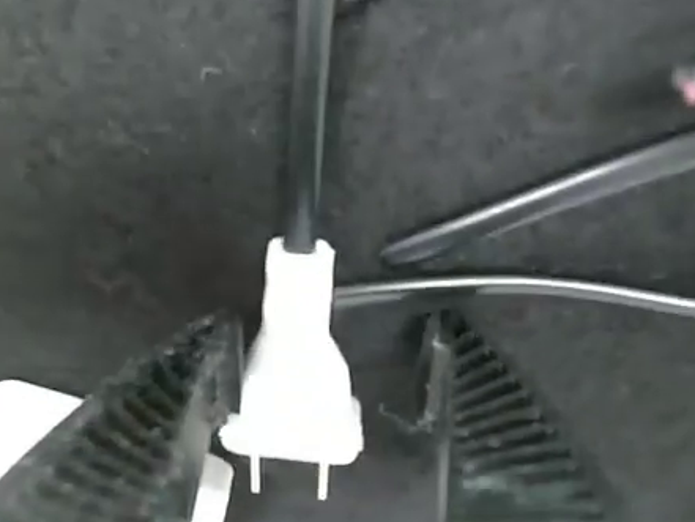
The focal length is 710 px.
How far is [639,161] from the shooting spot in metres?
0.105

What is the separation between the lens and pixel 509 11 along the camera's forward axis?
9.6cm

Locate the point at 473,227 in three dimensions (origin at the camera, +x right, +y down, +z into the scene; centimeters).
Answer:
(1.9, -0.5, 11.2)

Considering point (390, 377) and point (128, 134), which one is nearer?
point (128, 134)

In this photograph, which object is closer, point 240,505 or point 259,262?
point 259,262

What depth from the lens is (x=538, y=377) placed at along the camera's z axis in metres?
0.135

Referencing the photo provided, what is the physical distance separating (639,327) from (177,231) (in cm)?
7.9

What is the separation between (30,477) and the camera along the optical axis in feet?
0.294

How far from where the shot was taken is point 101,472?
92 millimetres

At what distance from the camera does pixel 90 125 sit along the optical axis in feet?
0.349

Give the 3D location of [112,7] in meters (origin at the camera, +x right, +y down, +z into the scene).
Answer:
(-0.032, -0.035, 0.096)

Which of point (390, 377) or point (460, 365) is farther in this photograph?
point (390, 377)

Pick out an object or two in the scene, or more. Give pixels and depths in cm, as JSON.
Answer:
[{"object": "white two-prong plug", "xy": [298, 401], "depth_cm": 12.4}]

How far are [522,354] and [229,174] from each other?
0.201 ft

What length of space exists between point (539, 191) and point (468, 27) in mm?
27

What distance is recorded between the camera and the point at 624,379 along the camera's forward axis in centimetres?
13.1

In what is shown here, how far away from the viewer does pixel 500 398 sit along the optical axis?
107 mm

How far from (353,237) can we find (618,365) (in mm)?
52
